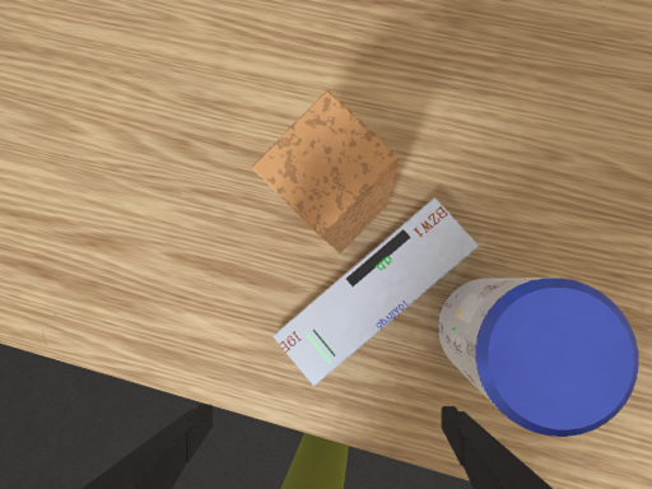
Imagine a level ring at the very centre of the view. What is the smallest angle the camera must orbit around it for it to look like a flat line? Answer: 83 deg
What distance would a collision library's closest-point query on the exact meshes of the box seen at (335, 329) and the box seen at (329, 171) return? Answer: 14 millimetres
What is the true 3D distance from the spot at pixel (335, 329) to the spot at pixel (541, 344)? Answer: 139 millimetres
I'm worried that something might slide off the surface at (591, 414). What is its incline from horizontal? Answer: 1 deg
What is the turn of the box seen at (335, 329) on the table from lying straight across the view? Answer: 40 deg
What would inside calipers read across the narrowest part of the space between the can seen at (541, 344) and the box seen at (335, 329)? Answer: 13 millimetres
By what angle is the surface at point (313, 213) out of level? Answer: 0 deg
